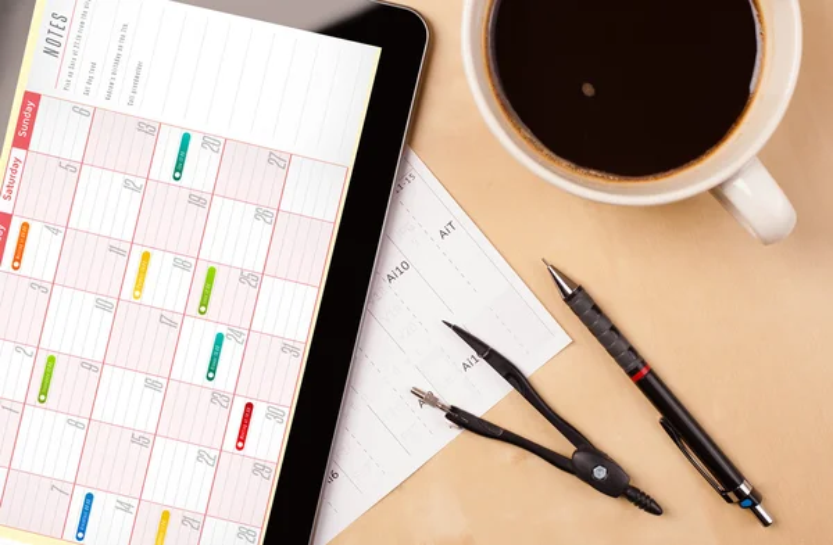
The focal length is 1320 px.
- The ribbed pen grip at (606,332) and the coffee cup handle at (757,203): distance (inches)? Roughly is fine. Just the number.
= 4
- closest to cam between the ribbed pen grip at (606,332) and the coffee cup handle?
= coffee cup handle
